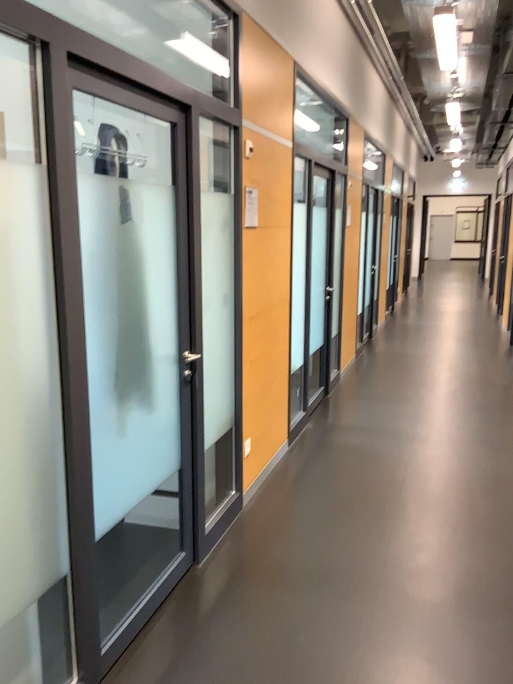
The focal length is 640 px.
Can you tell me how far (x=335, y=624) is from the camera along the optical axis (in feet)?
8.43

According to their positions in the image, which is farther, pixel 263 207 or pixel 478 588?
pixel 263 207

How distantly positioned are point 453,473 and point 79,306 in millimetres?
2924

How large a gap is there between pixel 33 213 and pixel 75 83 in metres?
0.44

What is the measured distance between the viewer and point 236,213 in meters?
3.39

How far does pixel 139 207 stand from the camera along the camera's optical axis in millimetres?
2536

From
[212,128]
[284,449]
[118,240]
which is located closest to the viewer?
[118,240]

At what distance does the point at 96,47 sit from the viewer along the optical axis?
1.93m

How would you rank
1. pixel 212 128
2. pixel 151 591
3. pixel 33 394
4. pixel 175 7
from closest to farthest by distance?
pixel 33 394 → pixel 151 591 → pixel 212 128 → pixel 175 7

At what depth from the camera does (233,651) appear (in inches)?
94.7

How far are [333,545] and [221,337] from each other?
120 centimetres

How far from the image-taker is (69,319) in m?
1.92

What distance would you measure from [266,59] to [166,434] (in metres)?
2.24

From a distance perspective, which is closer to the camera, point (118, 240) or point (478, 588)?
point (118, 240)

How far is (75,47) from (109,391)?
1.10 metres

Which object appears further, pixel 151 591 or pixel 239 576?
pixel 239 576

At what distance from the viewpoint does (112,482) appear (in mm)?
2301

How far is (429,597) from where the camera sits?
2.77 meters

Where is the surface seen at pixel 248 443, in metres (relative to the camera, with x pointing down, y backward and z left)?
(0.60, -3.82, 0.05)

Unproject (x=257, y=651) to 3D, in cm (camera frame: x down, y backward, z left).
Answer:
(117, -241, 0)

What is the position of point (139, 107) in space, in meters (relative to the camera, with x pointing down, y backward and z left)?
(-0.83, -2.28, 0.41)

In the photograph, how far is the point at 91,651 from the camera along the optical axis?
84.8 inches

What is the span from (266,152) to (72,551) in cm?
255
